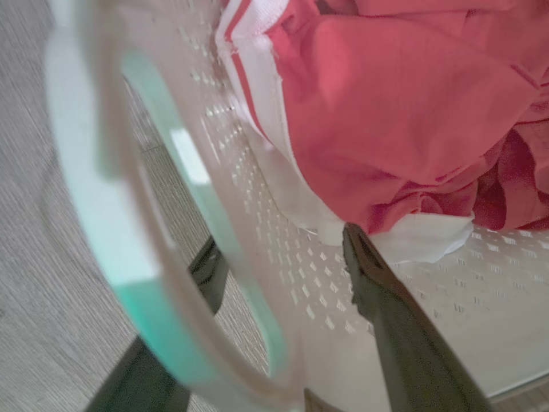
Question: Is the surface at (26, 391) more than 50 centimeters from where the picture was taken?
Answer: nope

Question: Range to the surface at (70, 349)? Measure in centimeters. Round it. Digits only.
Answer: 27

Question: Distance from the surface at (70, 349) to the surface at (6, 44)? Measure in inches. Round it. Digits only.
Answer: 10

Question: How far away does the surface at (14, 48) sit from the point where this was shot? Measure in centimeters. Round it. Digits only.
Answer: 19

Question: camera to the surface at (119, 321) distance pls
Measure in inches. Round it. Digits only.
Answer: 10

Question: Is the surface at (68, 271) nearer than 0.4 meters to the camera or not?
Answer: yep

